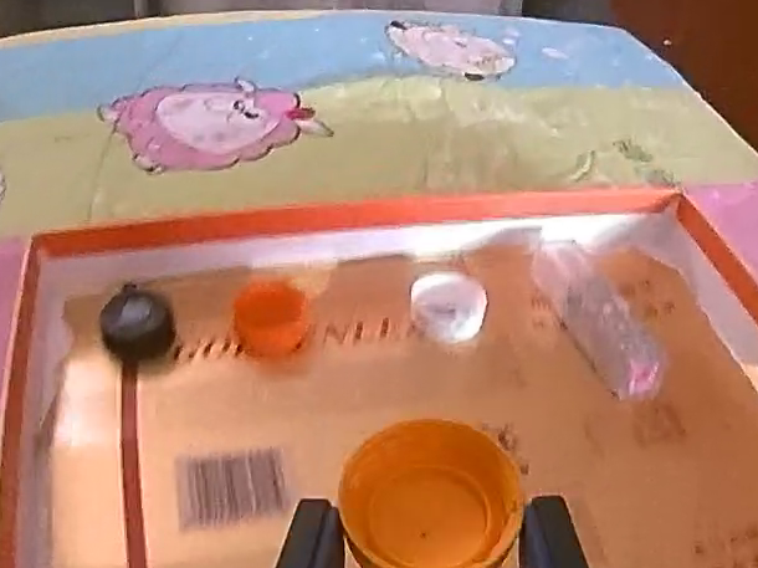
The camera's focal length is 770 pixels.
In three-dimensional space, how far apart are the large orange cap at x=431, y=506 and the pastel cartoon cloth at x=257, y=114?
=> 35.3 cm
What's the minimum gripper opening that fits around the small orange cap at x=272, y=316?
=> 3.2 cm
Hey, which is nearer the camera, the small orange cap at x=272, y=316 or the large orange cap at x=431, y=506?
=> the large orange cap
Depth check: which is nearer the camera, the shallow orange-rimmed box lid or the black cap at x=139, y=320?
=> the black cap
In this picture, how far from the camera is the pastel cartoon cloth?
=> 42.7 cm
